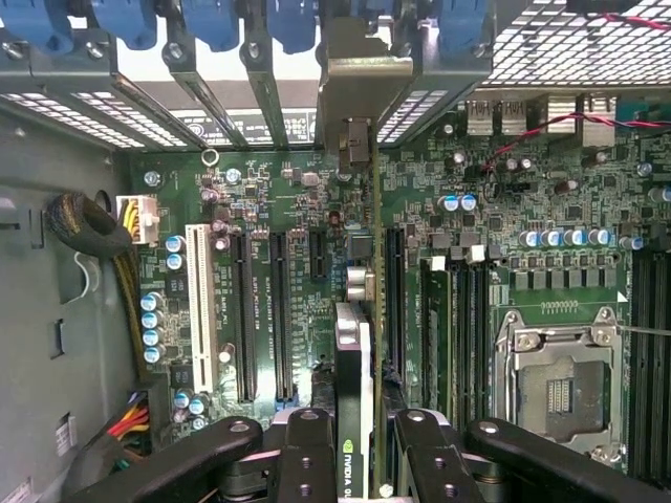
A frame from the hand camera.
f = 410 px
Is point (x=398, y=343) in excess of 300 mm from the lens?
no
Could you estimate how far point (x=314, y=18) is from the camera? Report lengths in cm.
10
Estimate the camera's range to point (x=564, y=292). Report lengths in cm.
23
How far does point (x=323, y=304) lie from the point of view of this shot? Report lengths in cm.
22
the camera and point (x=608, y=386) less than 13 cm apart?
no
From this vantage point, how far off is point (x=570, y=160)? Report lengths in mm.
227
